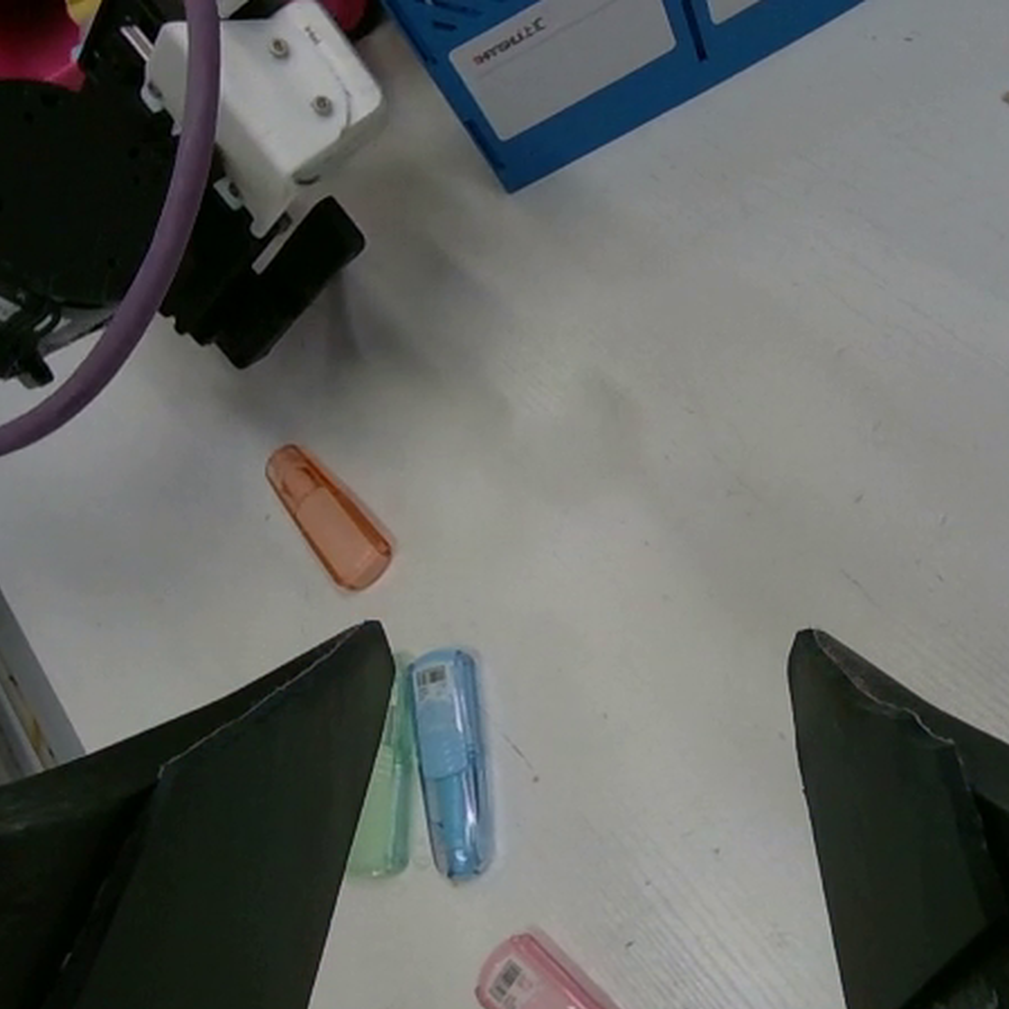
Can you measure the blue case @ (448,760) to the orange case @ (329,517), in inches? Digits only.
4.9
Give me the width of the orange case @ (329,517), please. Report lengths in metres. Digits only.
0.027
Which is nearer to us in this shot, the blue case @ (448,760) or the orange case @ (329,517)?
blue case
